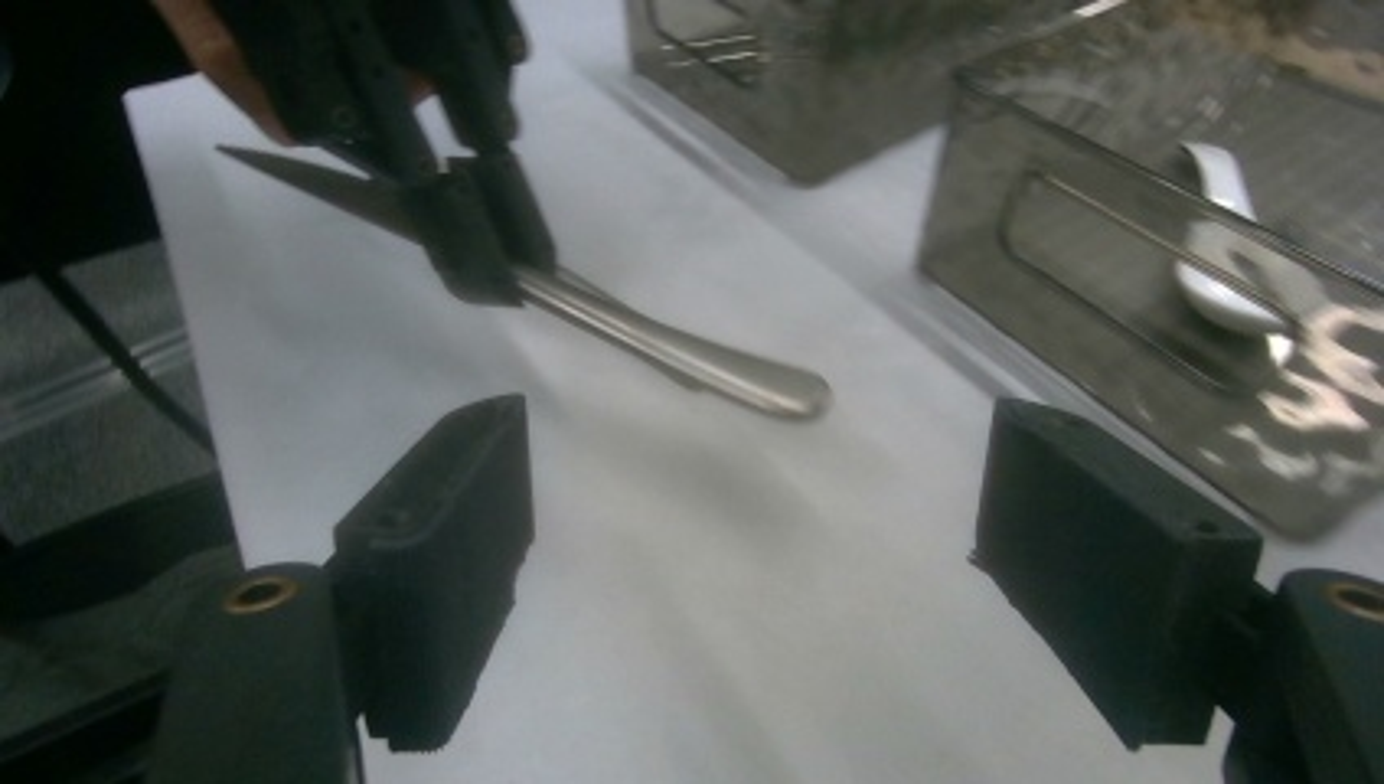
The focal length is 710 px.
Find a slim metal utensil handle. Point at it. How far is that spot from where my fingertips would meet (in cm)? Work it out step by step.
Where the fingertips would meet: at (747, 434), depth: about 11.2 cm
Slim metal utensil handle: at (765, 383), depth: about 19.3 cm
Forward = object depth - fingertip depth = 19.3 - 11.2 = 8.1 cm
Right of the fingertips: about 1.1 cm
Down from the fingertips: about -0.9 cm
Total distance = sqrt(forward^2 + right^2 + down^2) = sqrt(8.1^2 + 1.1^2 + (-0.9)^2) = 8.2 cm
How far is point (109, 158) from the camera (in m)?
1.042
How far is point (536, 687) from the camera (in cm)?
17.9
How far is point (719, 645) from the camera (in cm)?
18.4
